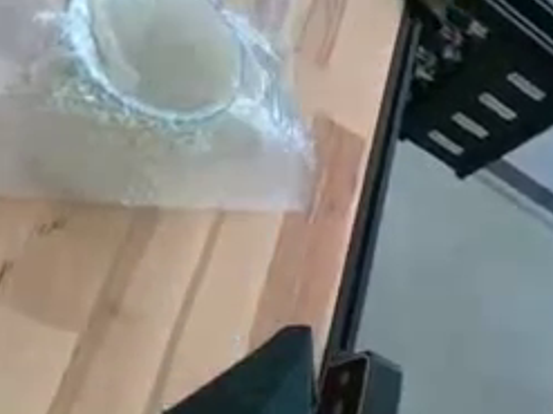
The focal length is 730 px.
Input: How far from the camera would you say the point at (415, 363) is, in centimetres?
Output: Estimated at 146.6 centimetres.
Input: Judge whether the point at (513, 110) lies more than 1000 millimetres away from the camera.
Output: no
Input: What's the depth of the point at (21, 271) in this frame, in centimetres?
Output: Estimated at 38.2 centimetres.
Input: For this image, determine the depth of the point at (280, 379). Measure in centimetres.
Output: It's 8.3 centimetres away.
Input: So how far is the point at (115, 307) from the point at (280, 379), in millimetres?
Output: Approximately 328 millimetres.
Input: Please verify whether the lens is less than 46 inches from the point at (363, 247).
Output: yes
